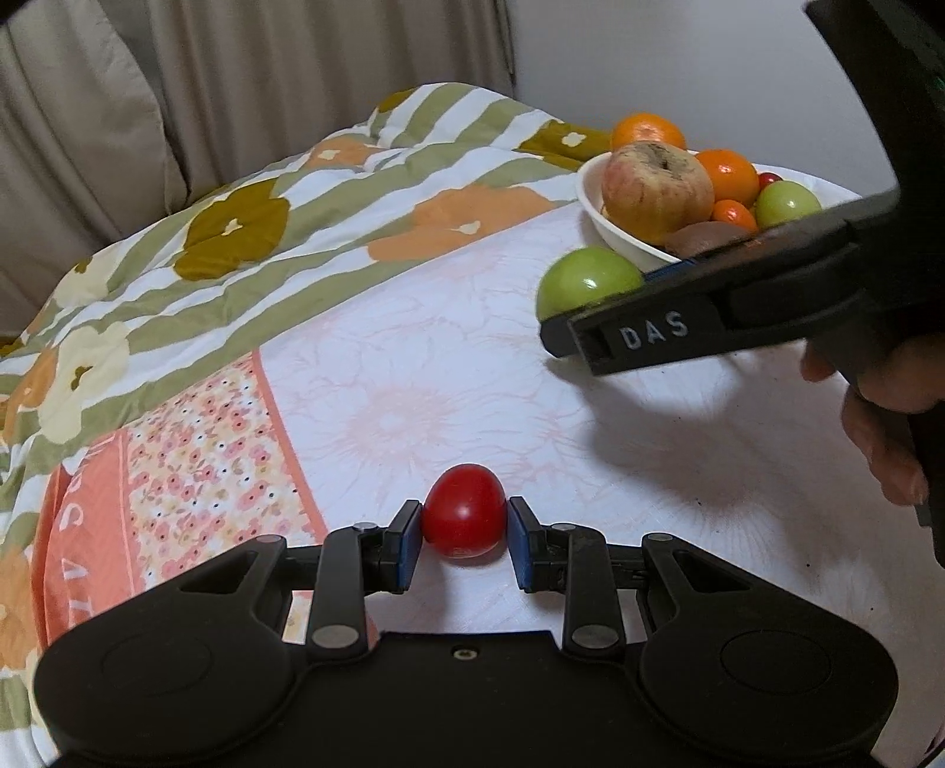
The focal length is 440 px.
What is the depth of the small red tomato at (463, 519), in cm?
15.1
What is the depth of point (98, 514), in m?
0.185
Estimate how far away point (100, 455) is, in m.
0.216
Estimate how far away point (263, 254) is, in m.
0.669
